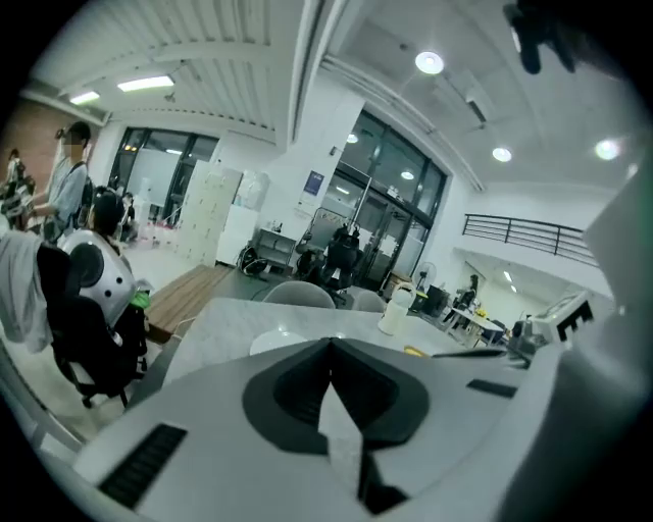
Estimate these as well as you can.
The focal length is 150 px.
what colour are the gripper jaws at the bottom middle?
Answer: The gripper jaws are black.
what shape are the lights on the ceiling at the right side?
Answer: They're round.
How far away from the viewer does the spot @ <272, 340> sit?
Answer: about 0.33 metres
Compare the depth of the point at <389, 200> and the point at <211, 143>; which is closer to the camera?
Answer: the point at <211, 143>
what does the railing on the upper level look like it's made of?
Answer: looks like dark metal
